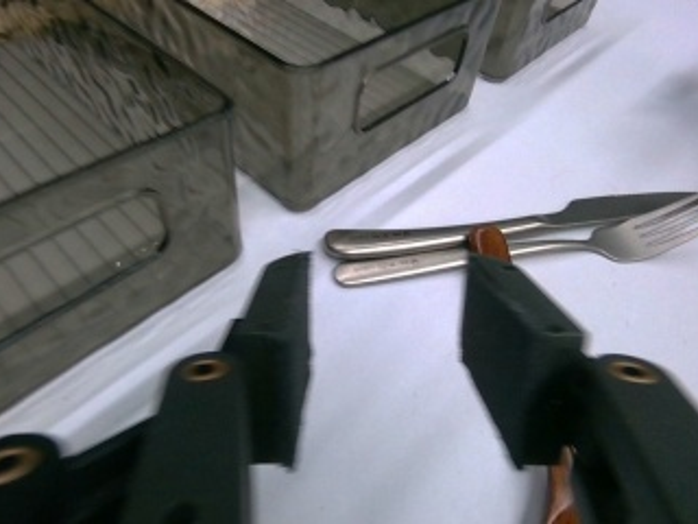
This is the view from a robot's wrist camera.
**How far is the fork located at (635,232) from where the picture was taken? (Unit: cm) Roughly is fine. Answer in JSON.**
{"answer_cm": 24}

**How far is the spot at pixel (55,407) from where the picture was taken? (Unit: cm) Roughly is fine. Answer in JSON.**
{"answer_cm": 17}

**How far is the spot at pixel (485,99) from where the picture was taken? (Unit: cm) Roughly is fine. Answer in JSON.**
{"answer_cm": 31}

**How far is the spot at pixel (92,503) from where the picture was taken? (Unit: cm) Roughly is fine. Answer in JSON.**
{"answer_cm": 6}

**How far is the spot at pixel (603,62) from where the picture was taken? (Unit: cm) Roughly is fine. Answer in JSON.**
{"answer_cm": 35}

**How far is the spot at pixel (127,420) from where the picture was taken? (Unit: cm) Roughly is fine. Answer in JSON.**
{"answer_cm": 17}

